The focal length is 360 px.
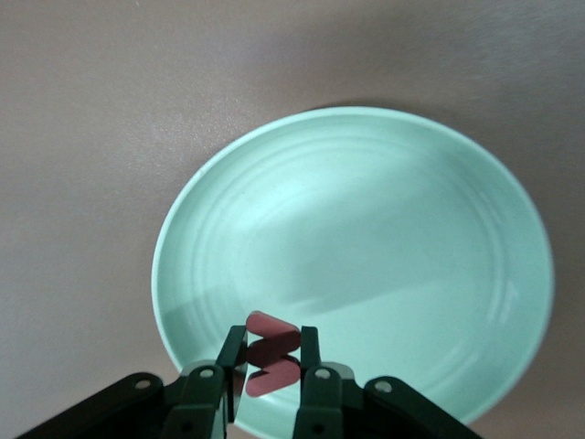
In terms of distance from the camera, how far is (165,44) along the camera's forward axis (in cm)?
17.3

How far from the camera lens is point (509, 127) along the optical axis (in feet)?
0.58

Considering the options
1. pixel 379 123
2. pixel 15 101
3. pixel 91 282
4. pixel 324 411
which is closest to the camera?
pixel 324 411

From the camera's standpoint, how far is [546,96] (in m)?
0.17

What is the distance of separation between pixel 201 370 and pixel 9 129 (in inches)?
6.89

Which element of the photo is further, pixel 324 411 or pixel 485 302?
pixel 485 302

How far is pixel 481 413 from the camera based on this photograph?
19.4 centimetres

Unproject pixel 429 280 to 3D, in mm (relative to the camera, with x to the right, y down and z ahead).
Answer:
(75, 32, 197)

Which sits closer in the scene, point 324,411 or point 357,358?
point 324,411

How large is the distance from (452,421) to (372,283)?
10.7 cm

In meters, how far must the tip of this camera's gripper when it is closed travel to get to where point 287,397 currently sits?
0.07

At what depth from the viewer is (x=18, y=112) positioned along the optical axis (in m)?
0.19

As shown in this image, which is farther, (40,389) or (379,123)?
(40,389)

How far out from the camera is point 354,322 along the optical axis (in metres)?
0.21

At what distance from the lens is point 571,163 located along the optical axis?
0.18 metres

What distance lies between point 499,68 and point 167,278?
0.642 feet

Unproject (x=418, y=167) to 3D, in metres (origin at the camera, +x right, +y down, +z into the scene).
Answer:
(0.060, -0.027, 0.173)

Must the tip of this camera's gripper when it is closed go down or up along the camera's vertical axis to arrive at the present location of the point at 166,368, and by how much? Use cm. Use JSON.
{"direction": "down", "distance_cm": 3.4}

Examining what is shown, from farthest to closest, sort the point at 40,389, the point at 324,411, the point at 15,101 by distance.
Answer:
the point at 40,389
the point at 15,101
the point at 324,411

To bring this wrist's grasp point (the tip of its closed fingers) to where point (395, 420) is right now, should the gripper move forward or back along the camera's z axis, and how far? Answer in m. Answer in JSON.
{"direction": "back", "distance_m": 0.066}

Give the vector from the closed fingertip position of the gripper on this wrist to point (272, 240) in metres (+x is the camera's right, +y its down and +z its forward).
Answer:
(-0.002, -0.053, 0.032)

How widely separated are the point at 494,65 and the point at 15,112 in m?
0.25

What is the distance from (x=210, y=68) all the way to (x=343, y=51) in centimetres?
6.5

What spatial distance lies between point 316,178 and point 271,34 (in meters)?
0.07

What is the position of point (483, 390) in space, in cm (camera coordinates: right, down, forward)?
(10.5, 9.3, 19.7)

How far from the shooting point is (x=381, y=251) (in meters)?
0.19

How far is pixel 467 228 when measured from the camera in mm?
182
